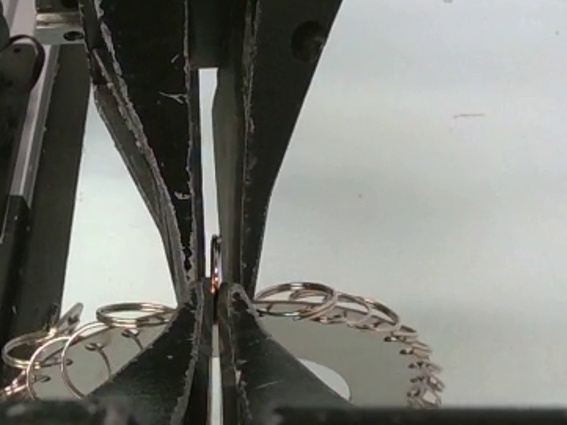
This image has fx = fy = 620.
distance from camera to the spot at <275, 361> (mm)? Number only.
94

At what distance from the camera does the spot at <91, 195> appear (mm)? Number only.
457

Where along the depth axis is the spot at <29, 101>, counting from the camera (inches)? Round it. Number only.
19

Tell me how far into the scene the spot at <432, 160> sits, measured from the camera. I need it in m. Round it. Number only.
0.49

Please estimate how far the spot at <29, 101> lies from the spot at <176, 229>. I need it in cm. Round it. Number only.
40

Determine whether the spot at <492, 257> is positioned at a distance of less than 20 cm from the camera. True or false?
false

